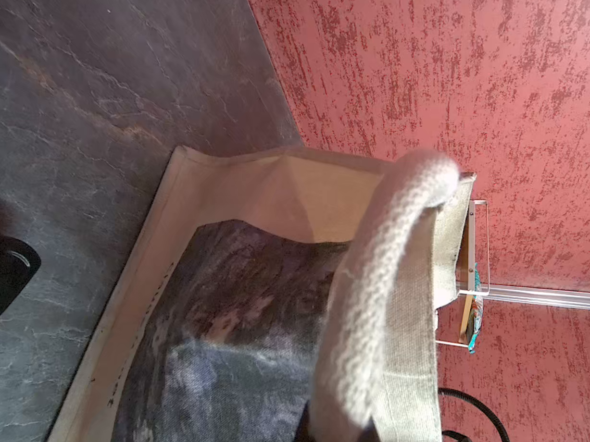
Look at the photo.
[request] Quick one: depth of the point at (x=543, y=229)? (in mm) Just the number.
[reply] 667
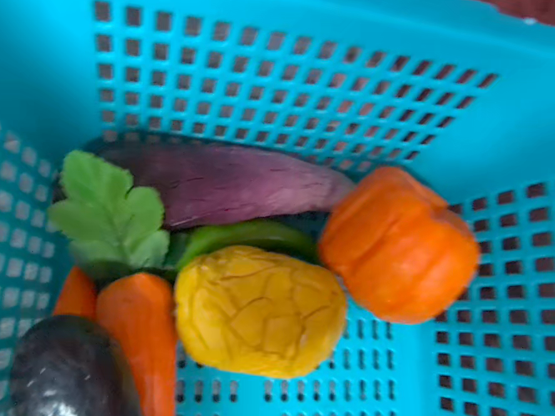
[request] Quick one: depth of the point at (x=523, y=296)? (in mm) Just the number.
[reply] 215
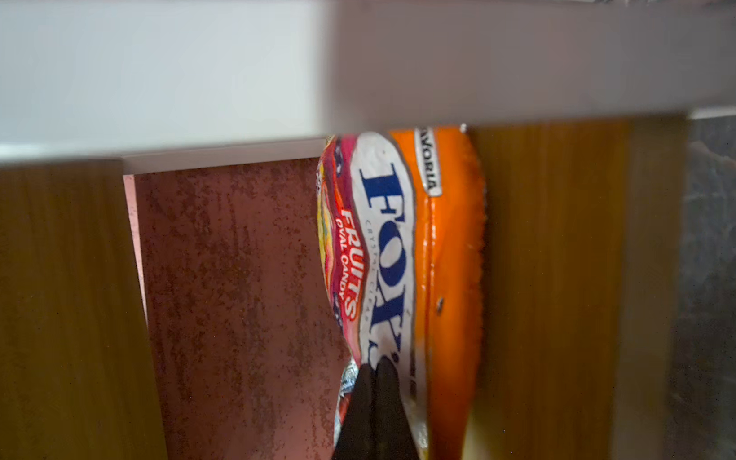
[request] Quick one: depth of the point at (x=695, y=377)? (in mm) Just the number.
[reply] 176
